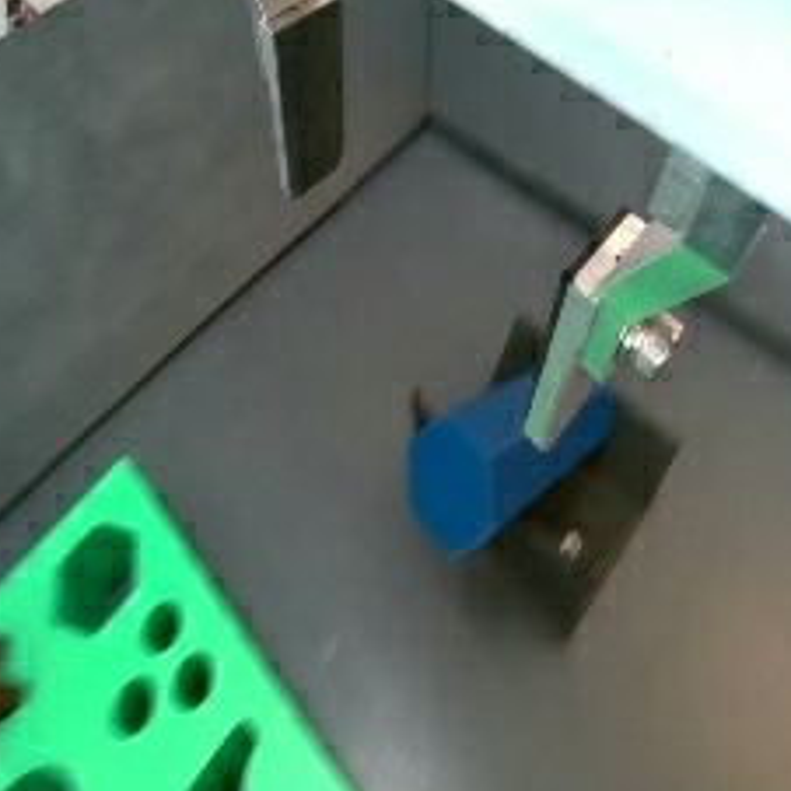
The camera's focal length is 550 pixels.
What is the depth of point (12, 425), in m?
0.402
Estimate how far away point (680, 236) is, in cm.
9.5
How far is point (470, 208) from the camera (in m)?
0.491
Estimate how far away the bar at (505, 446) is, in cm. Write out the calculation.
Real size ~ 5.1 cm
Opposite edges: (470, 402), (542, 492)
Apparent size = sqrt((542 - 470)**2 + (492 - 402)**2) = 115 px
Distance from the camera = focal length * real size / apparent size = 550 * 5.1 / 115 = 24.4 cm
